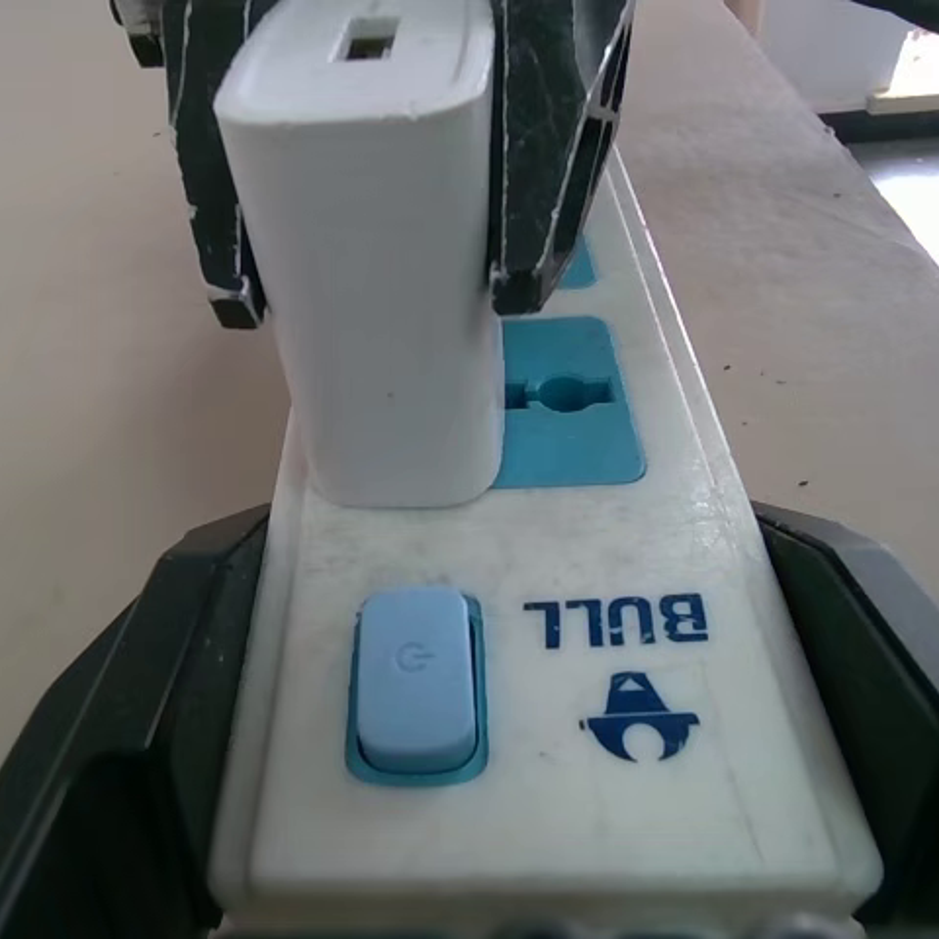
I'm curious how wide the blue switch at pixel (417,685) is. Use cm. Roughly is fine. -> approx. 1 cm
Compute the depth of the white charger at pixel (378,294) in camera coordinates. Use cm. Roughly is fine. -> approx. 7 cm
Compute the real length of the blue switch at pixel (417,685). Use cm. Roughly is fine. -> approx. 2 cm
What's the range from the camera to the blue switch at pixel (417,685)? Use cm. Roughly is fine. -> approx. 7 cm
